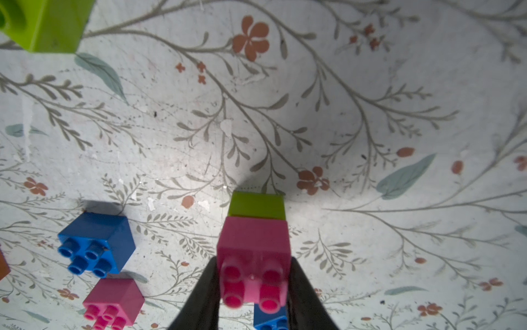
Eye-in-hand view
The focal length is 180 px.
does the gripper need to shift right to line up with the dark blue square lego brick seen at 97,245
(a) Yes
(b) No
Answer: (b)
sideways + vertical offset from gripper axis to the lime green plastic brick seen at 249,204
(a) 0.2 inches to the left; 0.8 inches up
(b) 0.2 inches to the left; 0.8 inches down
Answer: (a)
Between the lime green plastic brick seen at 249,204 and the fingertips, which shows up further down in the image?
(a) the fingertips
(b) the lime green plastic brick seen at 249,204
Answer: (a)
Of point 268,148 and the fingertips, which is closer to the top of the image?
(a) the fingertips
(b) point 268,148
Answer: (b)
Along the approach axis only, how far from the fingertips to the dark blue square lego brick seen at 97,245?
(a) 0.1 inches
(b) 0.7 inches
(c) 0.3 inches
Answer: (b)
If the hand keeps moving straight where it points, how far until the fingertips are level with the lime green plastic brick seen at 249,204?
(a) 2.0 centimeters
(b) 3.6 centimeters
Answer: (a)
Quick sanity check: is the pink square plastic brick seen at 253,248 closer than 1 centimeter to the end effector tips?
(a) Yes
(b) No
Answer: (b)
